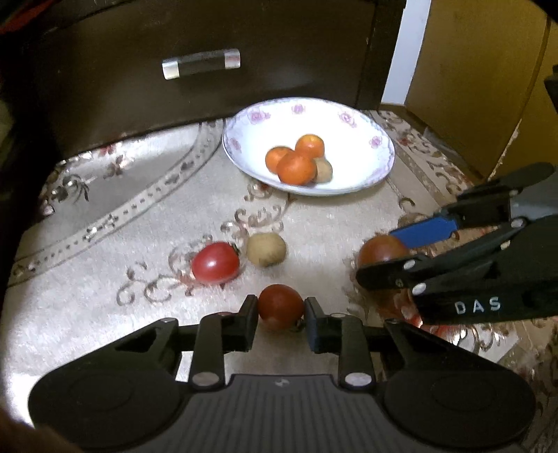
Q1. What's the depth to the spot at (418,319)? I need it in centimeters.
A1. 17.0 cm, roughly.

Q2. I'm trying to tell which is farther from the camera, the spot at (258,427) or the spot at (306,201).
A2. The spot at (306,201) is farther.

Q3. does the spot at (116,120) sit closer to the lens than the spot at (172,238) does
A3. no

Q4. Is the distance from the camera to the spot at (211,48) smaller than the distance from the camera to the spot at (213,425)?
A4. no

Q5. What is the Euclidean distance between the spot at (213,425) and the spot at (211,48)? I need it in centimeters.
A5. 32.6 cm or so.

